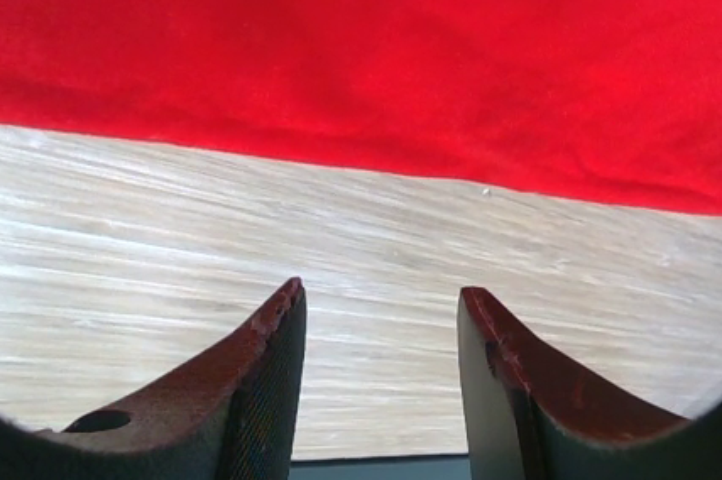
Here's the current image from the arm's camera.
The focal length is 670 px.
Tell me how much farther the gripper must advance to line up with the red cloth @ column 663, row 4. Report lengths in mm. No need to be exact. Say it as you would aloud.
one hundred twelve millimetres

For alignment with the red cloth, would you move the gripper left or right?
right

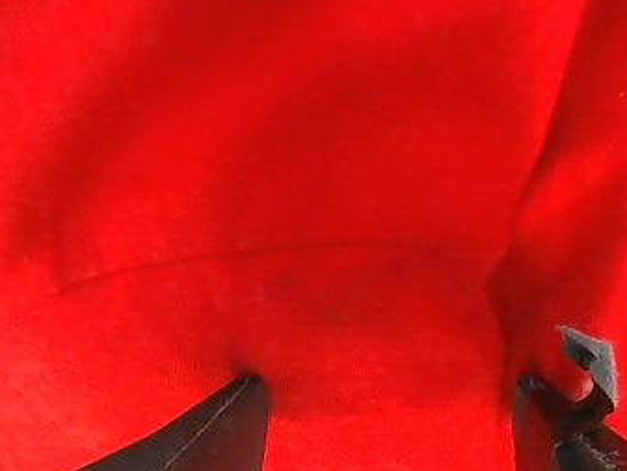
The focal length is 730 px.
Tell me how much farther the gripper must advance to line up with the red cloth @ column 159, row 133. Report lengths in mm. No need to be exact. Say it as you would aloud.
twenty millimetres

For alignment with the red cloth, would you move the gripper left or right?
left

